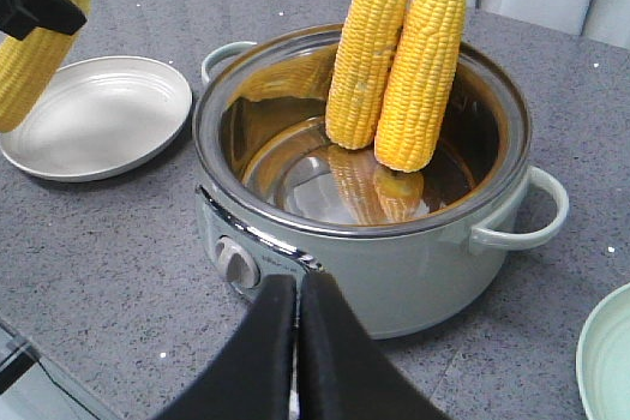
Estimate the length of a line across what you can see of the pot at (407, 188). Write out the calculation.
True size: about 23.3 cm
Opposite edges: (200, 159), (567, 212)
Size in pixels = sqrt((567 - 200)^2 + (212 - 159)^2) = 371 px
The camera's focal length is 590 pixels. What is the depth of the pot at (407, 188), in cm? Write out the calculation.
Distance from the camera = focal length * true size / size in pixels = 590 * 23.3 / 371 = 37.1 cm
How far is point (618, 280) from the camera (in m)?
0.463
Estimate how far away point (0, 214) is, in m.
0.560
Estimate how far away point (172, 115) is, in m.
0.631
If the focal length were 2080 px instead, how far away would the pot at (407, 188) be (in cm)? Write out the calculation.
Distance from the camera = focal length * true size / size in pixels = 2080 * 23.3 / 371 = 130.6 cm
